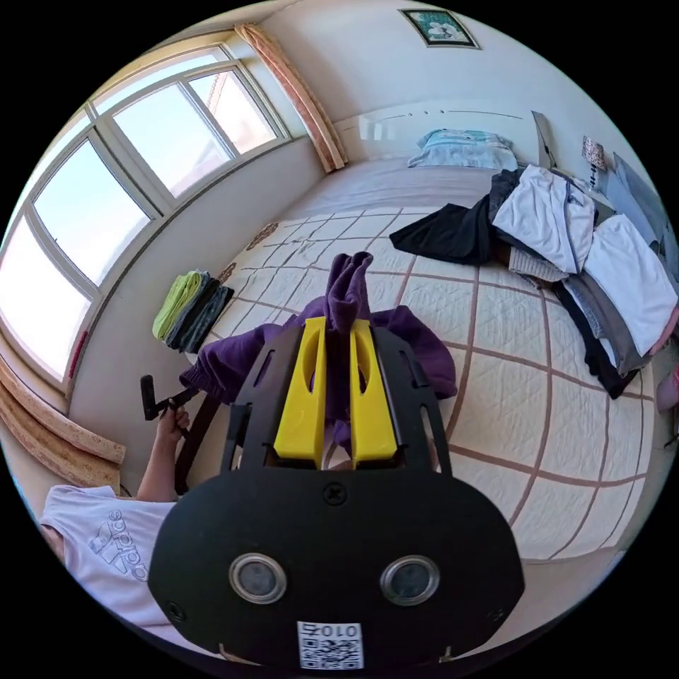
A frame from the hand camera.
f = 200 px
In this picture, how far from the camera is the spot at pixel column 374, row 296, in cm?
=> 46
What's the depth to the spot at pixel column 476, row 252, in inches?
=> 15
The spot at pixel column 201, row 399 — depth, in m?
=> 1.15
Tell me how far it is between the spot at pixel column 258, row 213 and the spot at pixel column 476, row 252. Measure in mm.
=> 1280
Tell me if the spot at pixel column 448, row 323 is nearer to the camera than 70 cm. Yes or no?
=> Yes.
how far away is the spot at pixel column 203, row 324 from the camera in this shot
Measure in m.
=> 0.69
